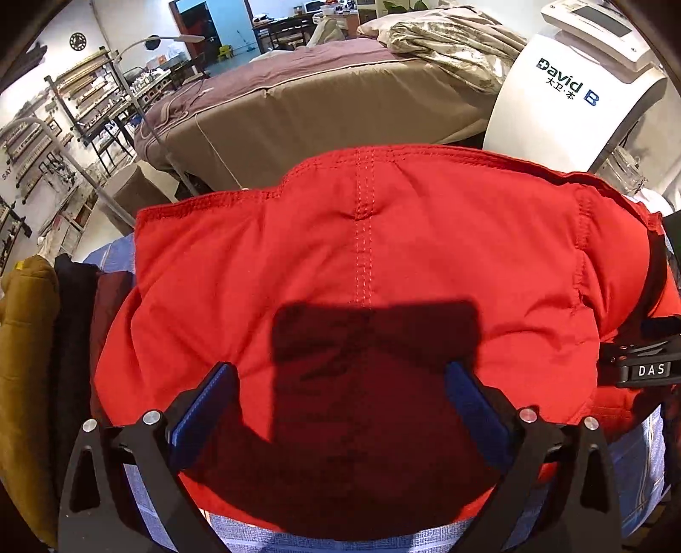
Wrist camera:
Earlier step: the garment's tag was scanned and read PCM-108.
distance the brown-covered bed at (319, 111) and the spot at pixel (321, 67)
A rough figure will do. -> 19 cm
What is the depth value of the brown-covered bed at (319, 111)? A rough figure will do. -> 81 cm
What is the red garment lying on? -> It is lying on a blue patterned cloth.
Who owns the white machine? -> Can't tell from the photo.
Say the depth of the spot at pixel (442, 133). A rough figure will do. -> 101 cm
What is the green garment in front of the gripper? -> The garment in front of the gripper is red, not green.
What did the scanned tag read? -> PCM-108
